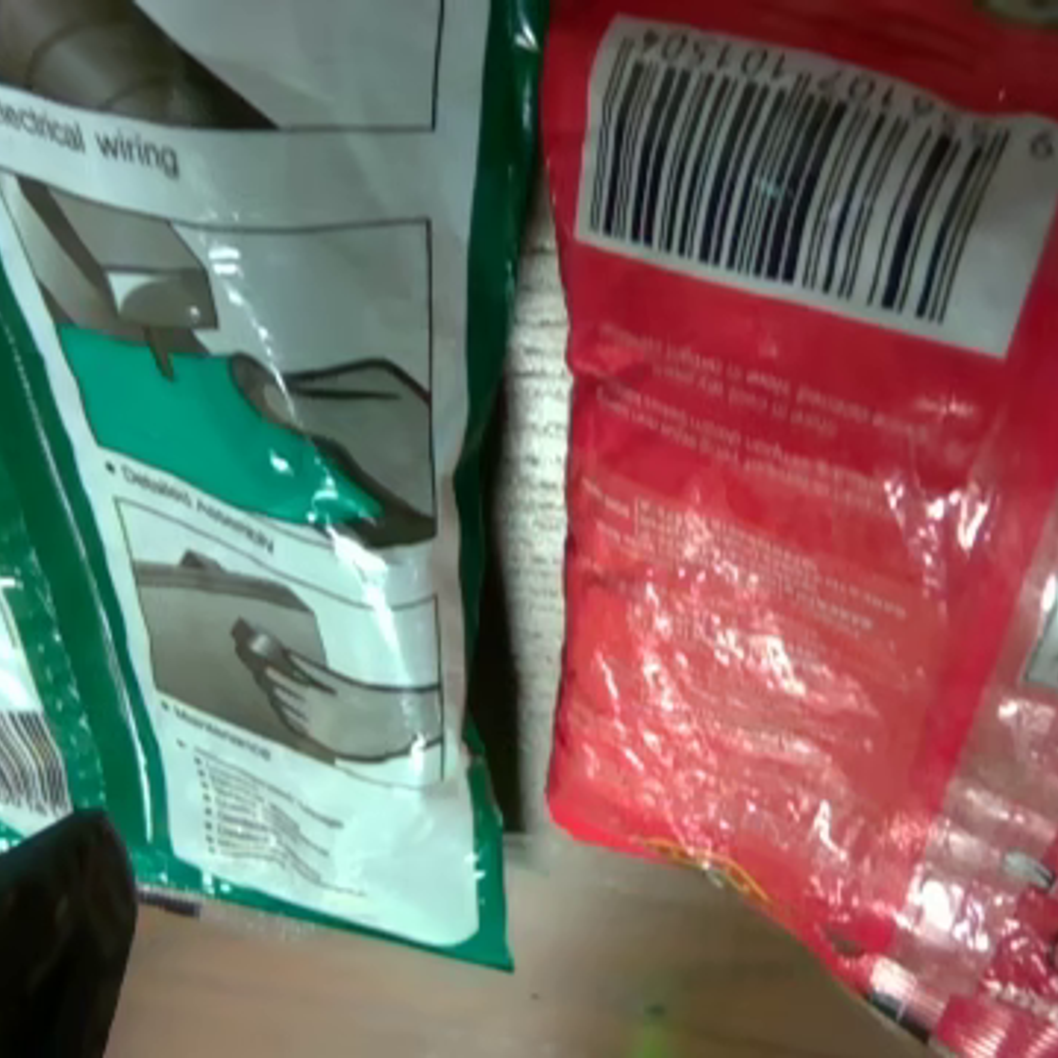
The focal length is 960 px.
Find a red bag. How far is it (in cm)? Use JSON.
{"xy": [1056, 310], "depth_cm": 7.7}
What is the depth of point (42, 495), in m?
0.131
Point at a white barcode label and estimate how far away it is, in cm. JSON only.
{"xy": [789, 177], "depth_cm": 8.2}
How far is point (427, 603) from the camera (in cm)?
12.7
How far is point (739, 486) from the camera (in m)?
0.099
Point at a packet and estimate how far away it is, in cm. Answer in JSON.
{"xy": [89, 468], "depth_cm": 12.2}
